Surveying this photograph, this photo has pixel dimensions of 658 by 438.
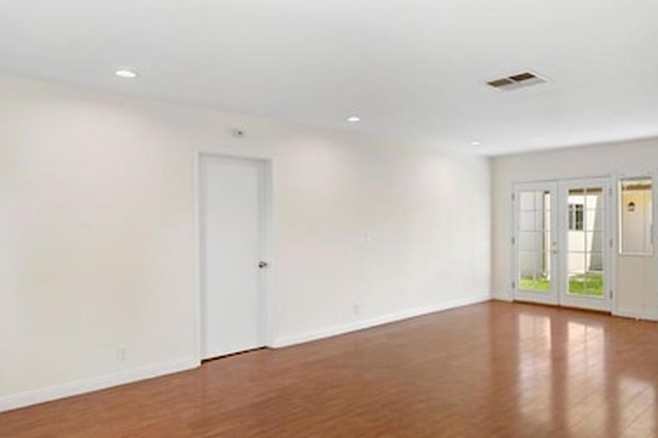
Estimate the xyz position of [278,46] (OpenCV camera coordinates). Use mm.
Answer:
(-337, -1149, 3157)

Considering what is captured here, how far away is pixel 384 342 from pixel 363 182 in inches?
85.7

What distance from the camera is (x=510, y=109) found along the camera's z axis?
4.88 metres

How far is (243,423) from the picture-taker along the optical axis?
3.46 m

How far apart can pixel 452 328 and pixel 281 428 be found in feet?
11.8

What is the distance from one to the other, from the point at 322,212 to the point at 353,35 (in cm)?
321

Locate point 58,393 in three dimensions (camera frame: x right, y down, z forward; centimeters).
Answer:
(-228, 148, 396)

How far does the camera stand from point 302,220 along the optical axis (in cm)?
577

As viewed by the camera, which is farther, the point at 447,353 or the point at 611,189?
the point at 611,189

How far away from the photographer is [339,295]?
6169mm

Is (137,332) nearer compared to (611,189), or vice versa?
(137,332)

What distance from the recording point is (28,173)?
152 inches

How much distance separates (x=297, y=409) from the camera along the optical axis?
12.2 feet

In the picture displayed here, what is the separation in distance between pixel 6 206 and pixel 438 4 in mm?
3530

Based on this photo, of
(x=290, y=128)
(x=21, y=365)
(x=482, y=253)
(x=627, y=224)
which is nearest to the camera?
(x=21, y=365)

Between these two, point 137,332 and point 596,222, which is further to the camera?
point 596,222

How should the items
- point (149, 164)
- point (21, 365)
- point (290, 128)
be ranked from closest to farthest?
1. point (21, 365)
2. point (149, 164)
3. point (290, 128)

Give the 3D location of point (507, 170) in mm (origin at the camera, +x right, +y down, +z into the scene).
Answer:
(3218, -874, 8471)

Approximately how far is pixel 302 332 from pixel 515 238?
15.2 ft

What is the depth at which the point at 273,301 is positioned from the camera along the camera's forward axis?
546 cm

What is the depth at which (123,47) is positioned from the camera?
321 cm

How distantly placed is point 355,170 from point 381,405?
3.40 meters

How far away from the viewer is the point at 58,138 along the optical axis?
4.01 m
